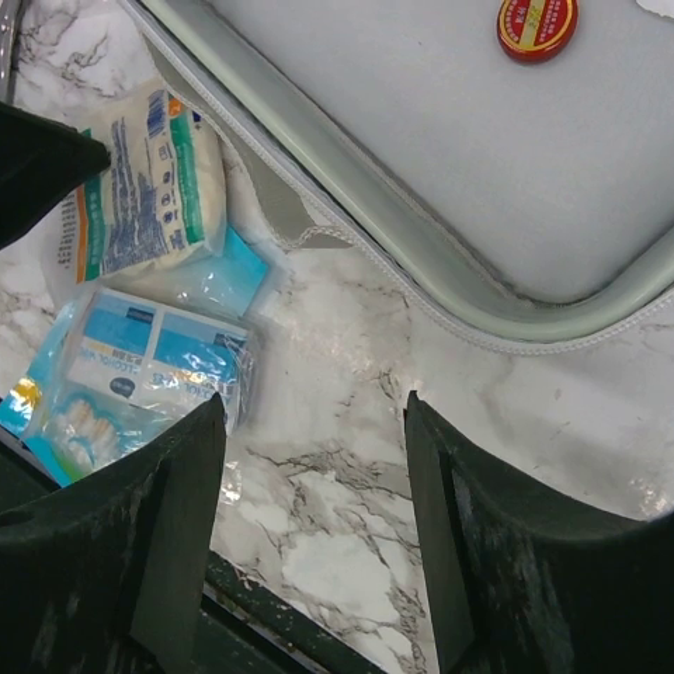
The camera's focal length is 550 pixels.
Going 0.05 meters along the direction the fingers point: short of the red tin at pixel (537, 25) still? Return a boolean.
True
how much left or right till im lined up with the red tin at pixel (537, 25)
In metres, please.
Right: 0.074 meters
